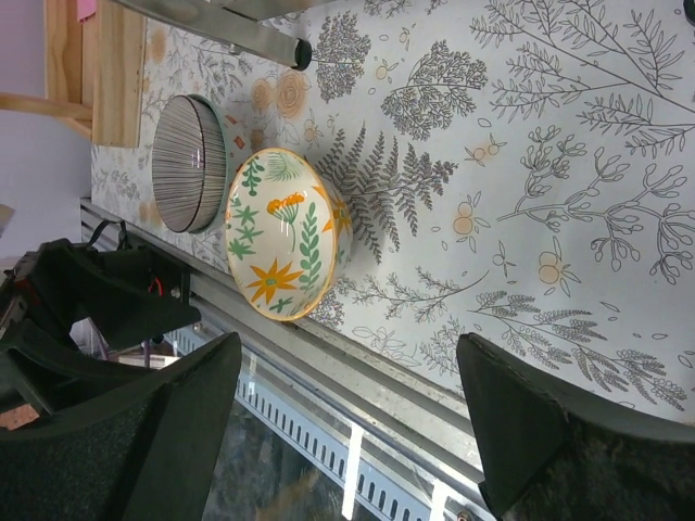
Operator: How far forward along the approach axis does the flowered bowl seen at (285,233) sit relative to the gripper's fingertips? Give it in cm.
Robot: Approximately 16.8 cm.
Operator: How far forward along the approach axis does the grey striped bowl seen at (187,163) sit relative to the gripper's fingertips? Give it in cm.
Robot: Approximately 25.5 cm.
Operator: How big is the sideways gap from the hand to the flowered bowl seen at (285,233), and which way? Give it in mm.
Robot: Left: 55 mm.
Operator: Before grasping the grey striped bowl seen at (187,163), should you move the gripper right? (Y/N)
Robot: N.
